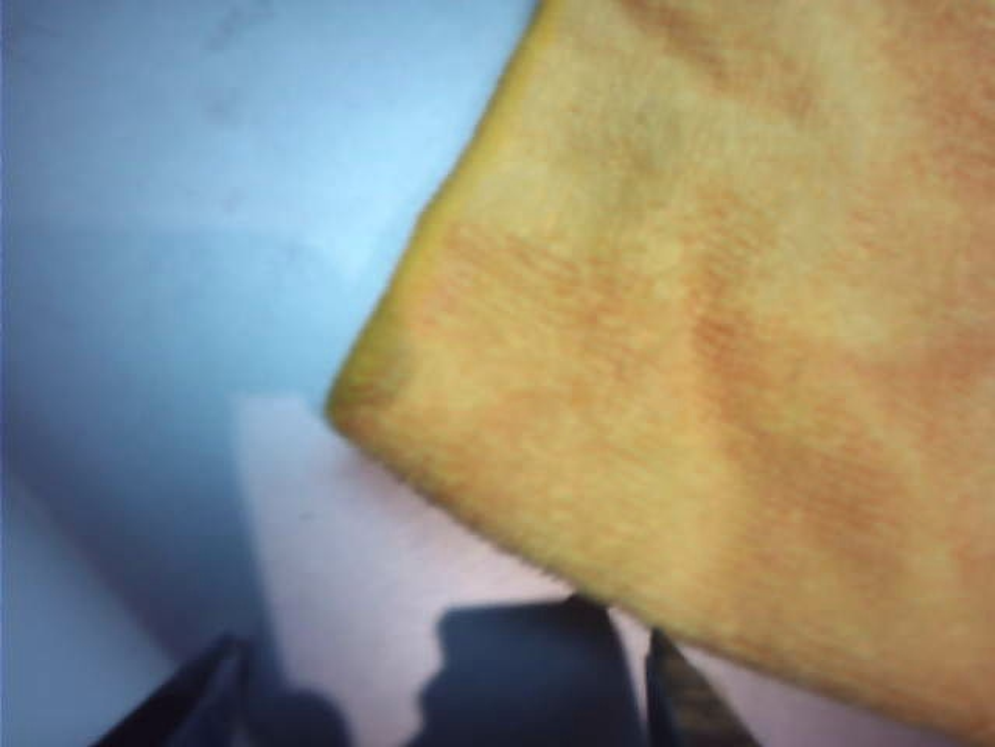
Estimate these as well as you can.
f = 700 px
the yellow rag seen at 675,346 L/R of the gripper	Right
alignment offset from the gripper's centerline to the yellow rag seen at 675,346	Right by 3 centimeters, up by 3 centimeters
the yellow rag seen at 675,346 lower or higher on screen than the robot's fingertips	Higher
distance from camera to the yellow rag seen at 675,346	10 centimeters
